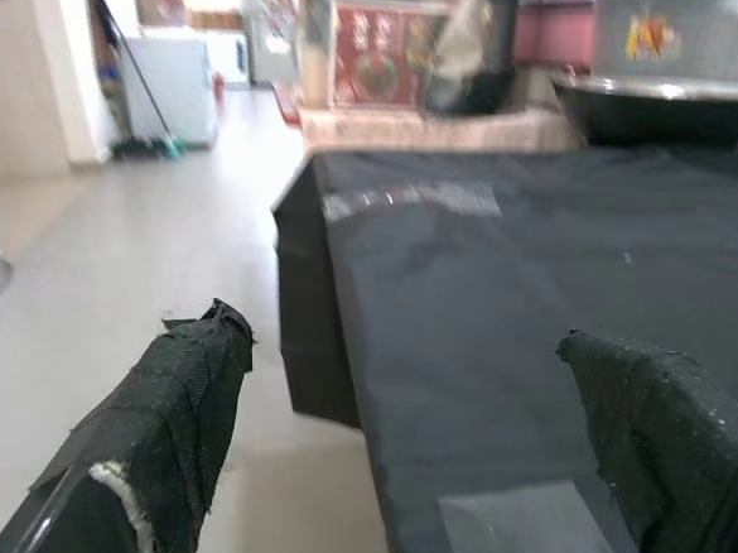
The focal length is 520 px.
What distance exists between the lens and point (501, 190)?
1.803ft

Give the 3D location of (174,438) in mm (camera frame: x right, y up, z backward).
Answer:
(-26, -22, -70)

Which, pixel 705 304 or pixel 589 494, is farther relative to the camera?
pixel 705 304

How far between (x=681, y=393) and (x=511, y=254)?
13.26 inches

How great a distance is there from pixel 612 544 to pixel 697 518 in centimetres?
13.7

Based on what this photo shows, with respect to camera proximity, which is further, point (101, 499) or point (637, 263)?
point (637, 263)

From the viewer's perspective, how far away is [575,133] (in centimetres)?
91.4

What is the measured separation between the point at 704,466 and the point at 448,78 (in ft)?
3.346

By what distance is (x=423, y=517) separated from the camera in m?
0.190

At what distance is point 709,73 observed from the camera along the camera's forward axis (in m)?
0.713

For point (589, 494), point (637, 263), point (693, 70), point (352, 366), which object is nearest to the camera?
point (589, 494)

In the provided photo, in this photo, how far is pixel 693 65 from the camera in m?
0.731

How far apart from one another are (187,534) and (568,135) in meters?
1.015

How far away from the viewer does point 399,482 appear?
0.205 meters

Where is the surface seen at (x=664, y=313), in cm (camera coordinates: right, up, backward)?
(18.8, -2.4, -32.4)

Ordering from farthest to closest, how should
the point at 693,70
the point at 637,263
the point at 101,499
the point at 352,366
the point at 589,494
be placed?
the point at 693,70 > the point at 637,263 > the point at 352,366 > the point at 589,494 > the point at 101,499

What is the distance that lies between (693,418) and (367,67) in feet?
3.311

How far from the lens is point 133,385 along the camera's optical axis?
7.2cm

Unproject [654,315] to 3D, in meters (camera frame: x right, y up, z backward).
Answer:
(0.181, -0.025, -0.324)

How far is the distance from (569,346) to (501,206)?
41.0 centimetres

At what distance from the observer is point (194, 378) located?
7.6cm

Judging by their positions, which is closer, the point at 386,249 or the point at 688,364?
the point at 688,364

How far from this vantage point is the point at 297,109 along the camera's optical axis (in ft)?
3.331
